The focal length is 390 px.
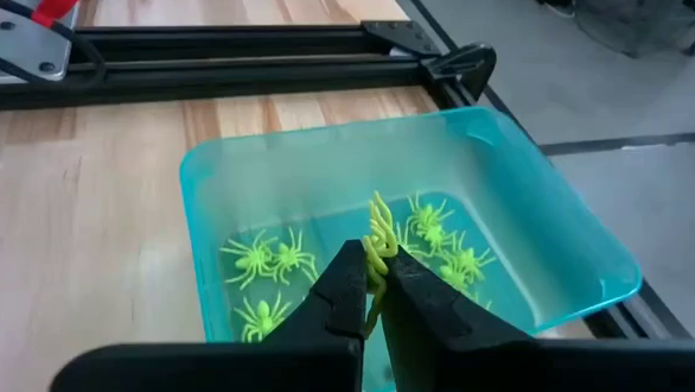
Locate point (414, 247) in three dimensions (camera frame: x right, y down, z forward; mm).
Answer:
(40, 31, 231)

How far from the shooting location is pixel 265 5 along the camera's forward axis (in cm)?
40.4

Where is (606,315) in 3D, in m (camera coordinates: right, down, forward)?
(0.144, 0.066, 0.213)

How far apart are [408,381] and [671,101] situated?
277.6cm

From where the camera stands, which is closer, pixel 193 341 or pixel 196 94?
pixel 193 341

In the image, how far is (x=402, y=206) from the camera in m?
0.252

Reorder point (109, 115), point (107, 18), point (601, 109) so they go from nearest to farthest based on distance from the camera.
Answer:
point (109, 115) < point (107, 18) < point (601, 109)

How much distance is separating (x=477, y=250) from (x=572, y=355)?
0.699 ft

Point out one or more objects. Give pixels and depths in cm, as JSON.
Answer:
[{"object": "green bin", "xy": [537, 220], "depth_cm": 21.6}, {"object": "yellow-green spider trinket", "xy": [378, 240], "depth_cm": 10.7}]

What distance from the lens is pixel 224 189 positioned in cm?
19.6

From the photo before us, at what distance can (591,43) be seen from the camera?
246.2 centimetres

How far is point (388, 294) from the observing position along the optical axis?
0.091 meters

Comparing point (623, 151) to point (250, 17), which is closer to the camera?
point (250, 17)

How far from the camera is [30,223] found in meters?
0.207

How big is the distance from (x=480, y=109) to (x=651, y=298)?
1441mm

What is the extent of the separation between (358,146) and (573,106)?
210.2 cm

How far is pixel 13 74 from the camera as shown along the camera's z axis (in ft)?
0.799

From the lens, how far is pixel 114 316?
0.184m
